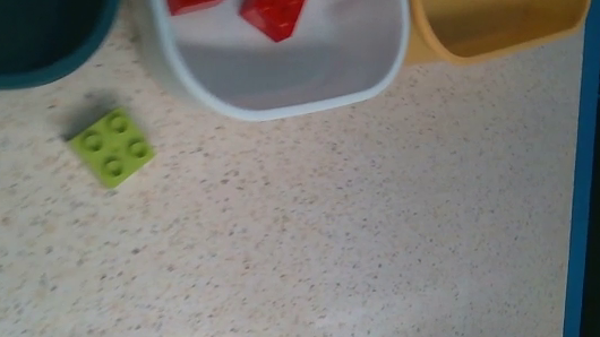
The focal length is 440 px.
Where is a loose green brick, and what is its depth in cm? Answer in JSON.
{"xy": [111, 147], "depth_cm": 22.9}
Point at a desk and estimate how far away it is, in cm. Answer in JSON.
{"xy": [357, 269], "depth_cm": 36.0}
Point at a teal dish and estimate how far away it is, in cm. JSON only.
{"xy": [6, 9], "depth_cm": 21.0}
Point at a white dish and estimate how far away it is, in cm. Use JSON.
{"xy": [300, 71], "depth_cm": 30.7}
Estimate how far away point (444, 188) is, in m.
0.412
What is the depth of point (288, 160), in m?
0.313
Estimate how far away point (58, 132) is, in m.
0.232
